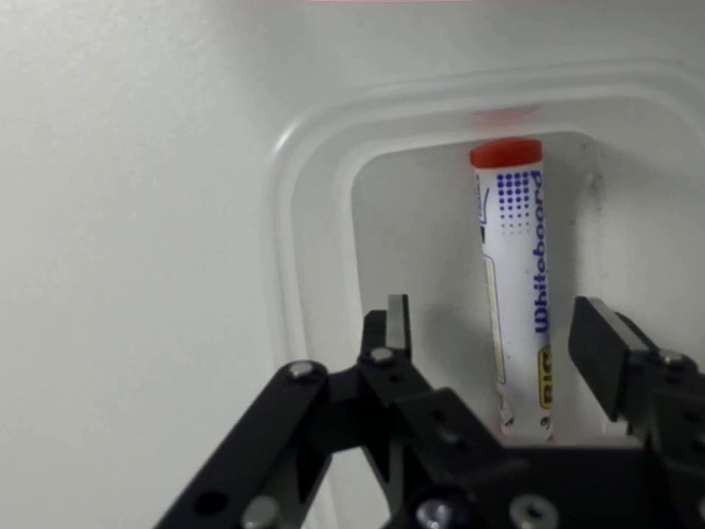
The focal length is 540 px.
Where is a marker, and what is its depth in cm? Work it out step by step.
Pixel: (518, 278)
Opposite edges: (487, 292), (547, 289)
Size in pixels = √((547 − 487)² + (292 − 289)²) = 60 px
Actual size ≈ 1.8 cm
Depth = focal length × actual size / size in pixels = 540 × 1.8 / 60 = 16.2 cm
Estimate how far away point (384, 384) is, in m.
0.117
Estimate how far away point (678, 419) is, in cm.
9.9
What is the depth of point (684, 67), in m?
0.164
